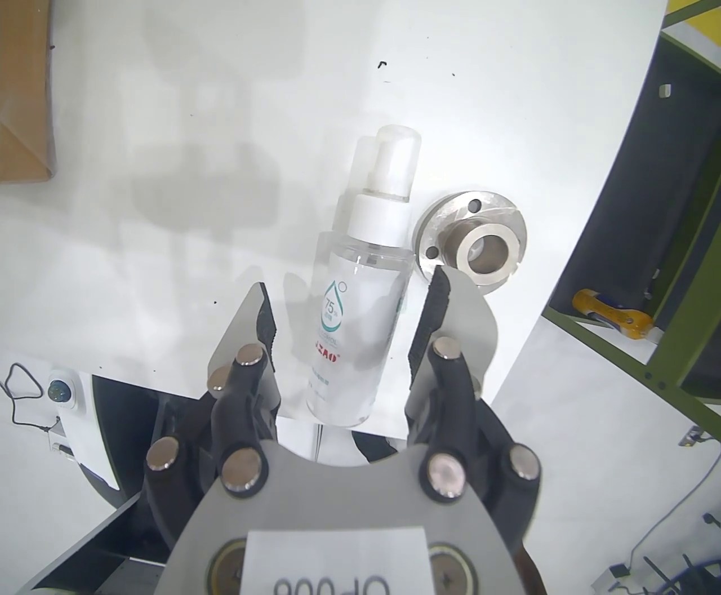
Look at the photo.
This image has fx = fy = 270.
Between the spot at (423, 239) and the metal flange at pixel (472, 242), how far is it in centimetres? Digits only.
2.4
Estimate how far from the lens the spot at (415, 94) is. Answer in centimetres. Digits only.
12.1
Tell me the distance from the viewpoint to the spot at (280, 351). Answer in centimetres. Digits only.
17.1
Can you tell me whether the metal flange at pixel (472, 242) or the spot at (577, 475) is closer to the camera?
metal flange at pixel (472, 242)
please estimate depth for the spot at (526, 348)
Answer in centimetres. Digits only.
87.2
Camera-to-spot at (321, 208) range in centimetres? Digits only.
14.0
